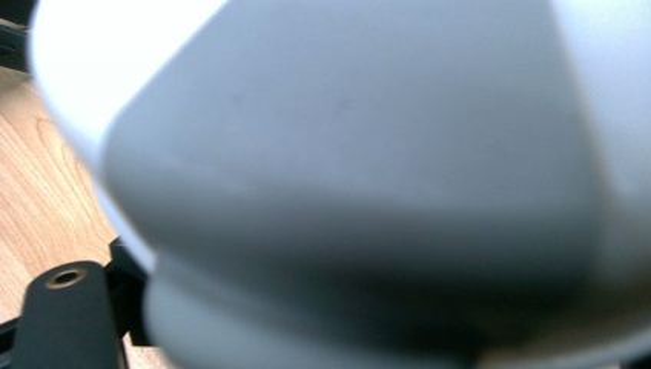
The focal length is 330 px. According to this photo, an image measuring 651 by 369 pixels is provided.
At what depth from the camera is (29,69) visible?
210 mm

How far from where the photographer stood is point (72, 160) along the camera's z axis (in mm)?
175

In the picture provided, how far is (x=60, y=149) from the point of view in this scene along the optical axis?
17.9 cm

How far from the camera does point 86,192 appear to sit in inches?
6.37

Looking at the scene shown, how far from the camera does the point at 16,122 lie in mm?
193
